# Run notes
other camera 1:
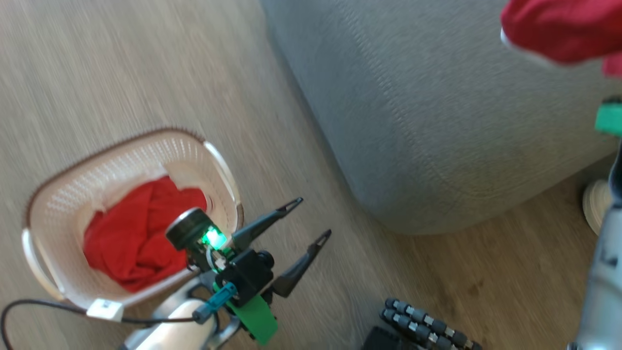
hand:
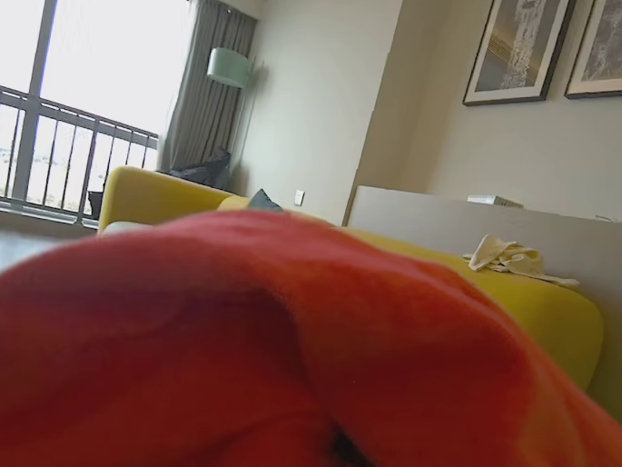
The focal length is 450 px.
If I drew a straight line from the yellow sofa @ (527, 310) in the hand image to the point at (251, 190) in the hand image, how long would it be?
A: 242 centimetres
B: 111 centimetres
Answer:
A
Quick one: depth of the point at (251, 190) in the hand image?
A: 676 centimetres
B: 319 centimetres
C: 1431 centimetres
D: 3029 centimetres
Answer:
B
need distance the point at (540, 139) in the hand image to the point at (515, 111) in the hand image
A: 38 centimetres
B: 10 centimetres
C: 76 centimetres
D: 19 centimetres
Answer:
D
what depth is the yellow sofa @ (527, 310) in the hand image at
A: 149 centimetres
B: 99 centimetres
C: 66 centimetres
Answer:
B
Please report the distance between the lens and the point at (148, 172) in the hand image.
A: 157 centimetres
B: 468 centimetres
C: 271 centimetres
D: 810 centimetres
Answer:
C
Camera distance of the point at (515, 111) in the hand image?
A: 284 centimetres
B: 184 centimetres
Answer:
B
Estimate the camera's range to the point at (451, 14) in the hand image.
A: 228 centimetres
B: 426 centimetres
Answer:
A
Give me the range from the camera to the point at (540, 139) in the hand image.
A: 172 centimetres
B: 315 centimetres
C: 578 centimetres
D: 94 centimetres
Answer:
A
